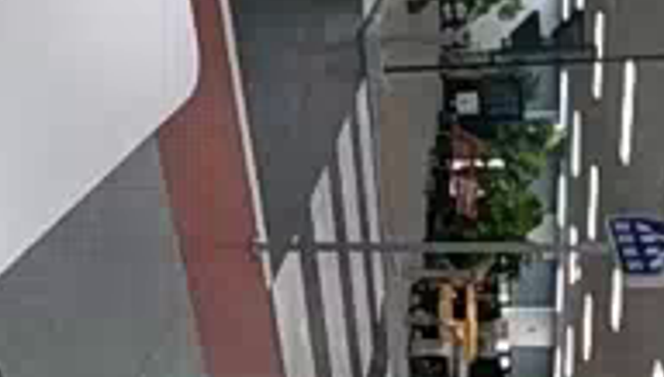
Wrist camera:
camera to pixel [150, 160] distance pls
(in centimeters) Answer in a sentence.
From the lens, pixel [150, 160] is about 249.9 centimeters away.

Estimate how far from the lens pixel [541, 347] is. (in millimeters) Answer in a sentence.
Pixel [541, 347] is at a depth of 14634 millimeters.

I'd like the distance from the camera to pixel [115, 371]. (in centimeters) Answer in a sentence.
The camera is separated from pixel [115, 371] by 225.5 centimeters.

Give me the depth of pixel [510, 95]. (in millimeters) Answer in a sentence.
The range from the camera to pixel [510, 95] is 13545 millimeters.

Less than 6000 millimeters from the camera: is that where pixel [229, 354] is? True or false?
true

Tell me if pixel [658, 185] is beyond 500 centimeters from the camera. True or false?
true

